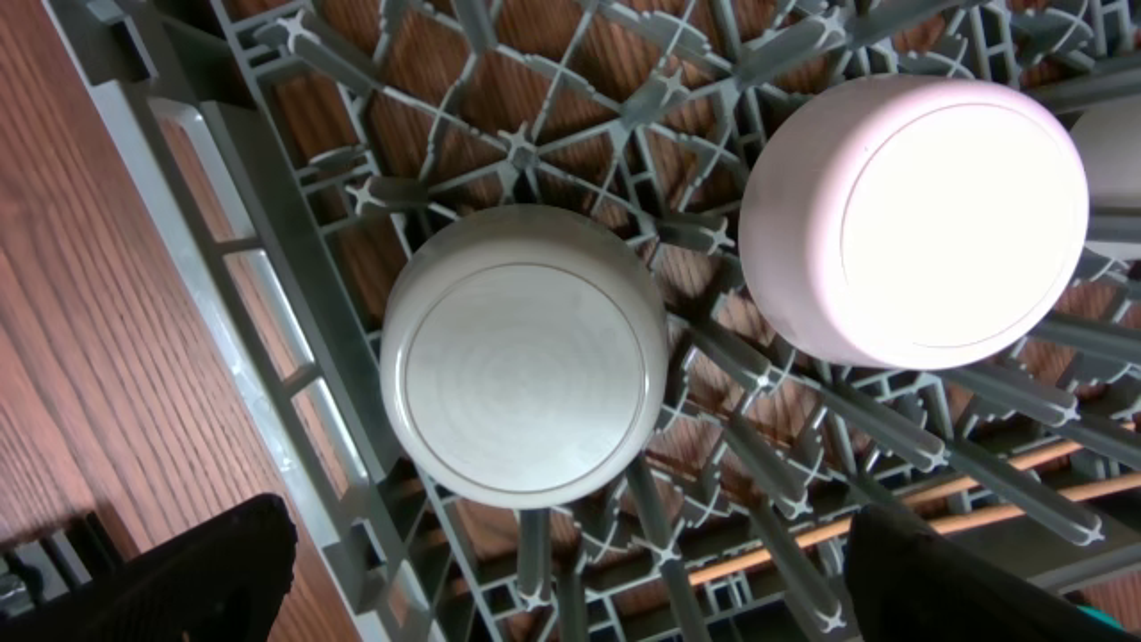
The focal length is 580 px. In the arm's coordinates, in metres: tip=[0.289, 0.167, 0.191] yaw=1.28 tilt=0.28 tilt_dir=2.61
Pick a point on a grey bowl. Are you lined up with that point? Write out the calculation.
Grey bowl: at (521, 355)
Going straight down, the gripper lands at: (549, 368)
Gap right in the picture ≈ -0.010 m
Gap up in the picture ≈ 0.004 m
Picture right, in the arm's axes = (cos(yaw), sin(yaw)) = (cos(1.28), sin(1.28)) = (0.287, 0.958)
Picture up, in the arm's axes = (-sin(yaw), cos(yaw)) = (-0.958, 0.287)
Move = gap right × picture right + gap up × picture up = -0.010 × (0.287, 0.958) + 0.004 × (-0.958, 0.287) = (-0.007, -0.008) m
New position = tip + move = (0.289, 0.167) + (-0.007, -0.008) = (0.282, 0.159) m
Distance to move = √((-0.007)² + (-0.008)²) = 0.011 m
Lined up (within 0.02 m)? 0.011 < 0.02, so yes
